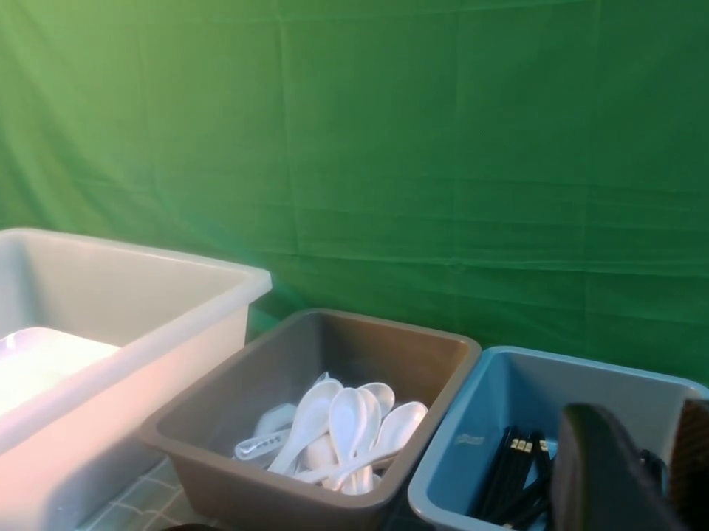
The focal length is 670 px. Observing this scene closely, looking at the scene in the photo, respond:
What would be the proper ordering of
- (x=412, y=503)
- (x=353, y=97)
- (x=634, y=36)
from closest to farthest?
(x=412, y=503) → (x=634, y=36) → (x=353, y=97)

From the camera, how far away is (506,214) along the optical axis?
0.688 meters

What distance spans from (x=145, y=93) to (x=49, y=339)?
308 mm

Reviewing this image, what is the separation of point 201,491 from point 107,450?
0.096 meters

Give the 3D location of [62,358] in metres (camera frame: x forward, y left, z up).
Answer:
(0.761, 0.320, -0.103)

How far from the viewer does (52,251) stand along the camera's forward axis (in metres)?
0.889

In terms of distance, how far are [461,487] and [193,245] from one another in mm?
462

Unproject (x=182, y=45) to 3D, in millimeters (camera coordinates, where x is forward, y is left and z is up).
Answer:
(783, 194, 250)

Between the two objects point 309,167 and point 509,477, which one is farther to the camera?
point 309,167

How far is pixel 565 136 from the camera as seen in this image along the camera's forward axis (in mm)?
644

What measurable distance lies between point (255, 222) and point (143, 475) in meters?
0.309

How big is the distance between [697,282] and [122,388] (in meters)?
0.542

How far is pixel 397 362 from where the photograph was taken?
0.758 metres

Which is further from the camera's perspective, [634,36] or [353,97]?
[353,97]

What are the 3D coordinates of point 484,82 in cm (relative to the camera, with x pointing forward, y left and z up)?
(66.0, -12.8, 18.1)

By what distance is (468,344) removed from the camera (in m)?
0.709

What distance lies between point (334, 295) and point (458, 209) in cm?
18.8

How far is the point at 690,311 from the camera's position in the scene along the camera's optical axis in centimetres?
64.4

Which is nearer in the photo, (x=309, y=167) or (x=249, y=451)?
(x=249, y=451)

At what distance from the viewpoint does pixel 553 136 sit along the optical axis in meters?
0.649

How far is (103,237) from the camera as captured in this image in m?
0.909

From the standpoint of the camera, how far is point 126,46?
815 millimetres

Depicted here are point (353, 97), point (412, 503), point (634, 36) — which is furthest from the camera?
point (353, 97)
